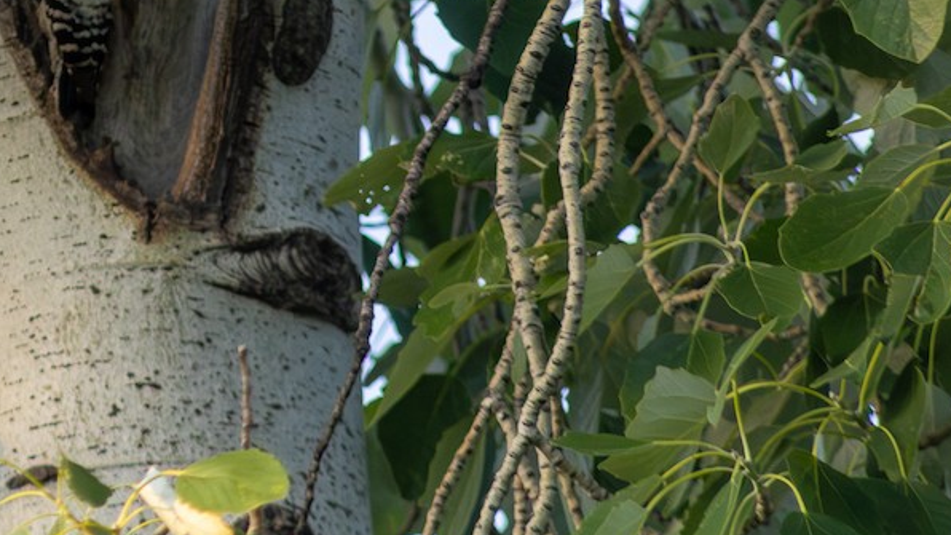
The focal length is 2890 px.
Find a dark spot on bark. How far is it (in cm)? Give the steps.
Pixel: (292, 275)
Edges: (214, 254), (359, 293)
Size in pixels = sqrt((359 - 214)^2 + (293 - 254)^2) = 150 px
Physical size: about 9.8 cm
Depth = focal length * physical size / size in pixels = 2890 * 9.8 / 150 = 188.8 cm
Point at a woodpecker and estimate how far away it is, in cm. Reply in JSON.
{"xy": [78, 13], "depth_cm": 188.0}
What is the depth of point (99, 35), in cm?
188.3
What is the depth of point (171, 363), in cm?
182.0
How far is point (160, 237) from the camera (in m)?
1.853
